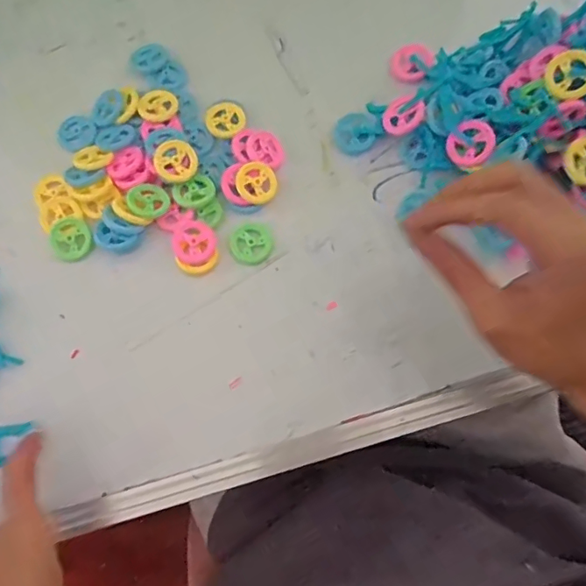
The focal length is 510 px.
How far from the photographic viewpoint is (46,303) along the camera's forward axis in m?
0.338

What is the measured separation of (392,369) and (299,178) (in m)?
0.153

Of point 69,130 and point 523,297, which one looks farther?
point 69,130

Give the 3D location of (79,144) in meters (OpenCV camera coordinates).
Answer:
(-0.160, -0.111, 0.370)

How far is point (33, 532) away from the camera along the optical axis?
0.250 metres

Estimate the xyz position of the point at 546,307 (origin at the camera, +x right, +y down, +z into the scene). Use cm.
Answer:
(12.0, 0.7, 25.1)

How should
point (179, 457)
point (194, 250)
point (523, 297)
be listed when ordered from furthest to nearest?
point (194, 250) → point (179, 457) → point (523, 297)

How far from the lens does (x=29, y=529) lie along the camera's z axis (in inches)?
9.82

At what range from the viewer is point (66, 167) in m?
0.367

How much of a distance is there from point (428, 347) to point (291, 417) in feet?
0.327

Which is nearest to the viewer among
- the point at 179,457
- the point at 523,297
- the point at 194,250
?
the point at 523,297

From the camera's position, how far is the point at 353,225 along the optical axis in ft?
1.204

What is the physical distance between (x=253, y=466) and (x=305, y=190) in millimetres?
196

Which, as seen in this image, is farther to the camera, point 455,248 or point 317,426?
point 317,426

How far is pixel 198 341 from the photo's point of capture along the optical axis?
343mm

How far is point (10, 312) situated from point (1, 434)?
9.7cm

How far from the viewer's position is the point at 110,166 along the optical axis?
14.08 inches

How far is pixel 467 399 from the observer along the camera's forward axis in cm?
32.1

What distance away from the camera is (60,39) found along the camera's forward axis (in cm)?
39.9

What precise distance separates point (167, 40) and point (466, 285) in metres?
0.312

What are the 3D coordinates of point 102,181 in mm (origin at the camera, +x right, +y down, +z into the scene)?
(-137, -80, 355)

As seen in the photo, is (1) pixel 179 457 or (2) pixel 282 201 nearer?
(1) pixel 179 457

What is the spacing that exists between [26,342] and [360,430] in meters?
0.229
